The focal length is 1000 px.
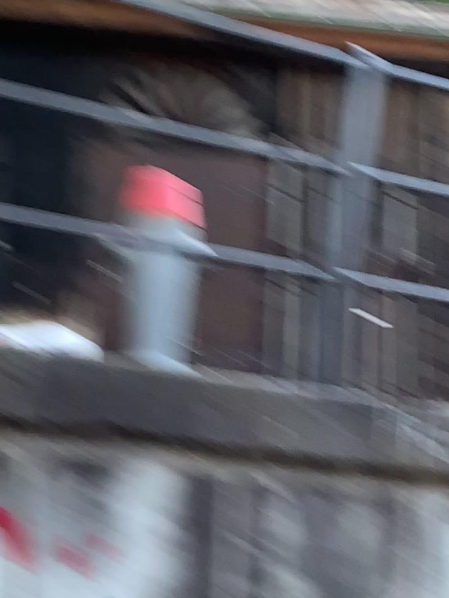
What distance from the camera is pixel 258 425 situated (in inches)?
92.4

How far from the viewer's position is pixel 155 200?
3457 millimetres

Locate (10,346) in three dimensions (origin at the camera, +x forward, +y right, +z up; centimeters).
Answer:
(219, -46, -10)

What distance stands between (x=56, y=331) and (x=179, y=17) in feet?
3.05

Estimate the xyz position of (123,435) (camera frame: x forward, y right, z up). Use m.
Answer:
(2.27, -0.23, -0.31)

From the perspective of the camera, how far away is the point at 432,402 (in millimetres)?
2606

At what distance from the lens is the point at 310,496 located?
242 centimetres

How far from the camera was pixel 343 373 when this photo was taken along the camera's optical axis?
267 cm

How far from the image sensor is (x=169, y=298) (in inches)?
134

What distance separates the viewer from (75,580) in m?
2.21

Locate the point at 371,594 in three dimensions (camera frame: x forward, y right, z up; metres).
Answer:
(2.44, 0.36, -0.73)

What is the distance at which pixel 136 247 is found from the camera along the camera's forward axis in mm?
3291

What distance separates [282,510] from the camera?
2.39m
